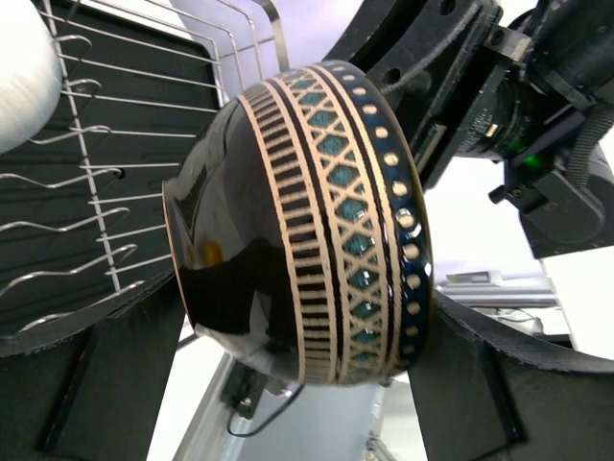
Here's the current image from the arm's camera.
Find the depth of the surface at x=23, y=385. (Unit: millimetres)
The surface at x=23, y=385 sits about 64 millimetres away.
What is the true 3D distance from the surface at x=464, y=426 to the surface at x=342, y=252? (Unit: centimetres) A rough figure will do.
It comes to 5 centimetres.
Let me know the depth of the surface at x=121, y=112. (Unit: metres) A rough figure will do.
Somewhere near 0.38 metres.
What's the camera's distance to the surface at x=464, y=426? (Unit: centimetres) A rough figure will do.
That's 8 centimetres.
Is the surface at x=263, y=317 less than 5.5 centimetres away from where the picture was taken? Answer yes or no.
No.
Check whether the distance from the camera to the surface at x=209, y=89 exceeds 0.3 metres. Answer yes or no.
Yes.
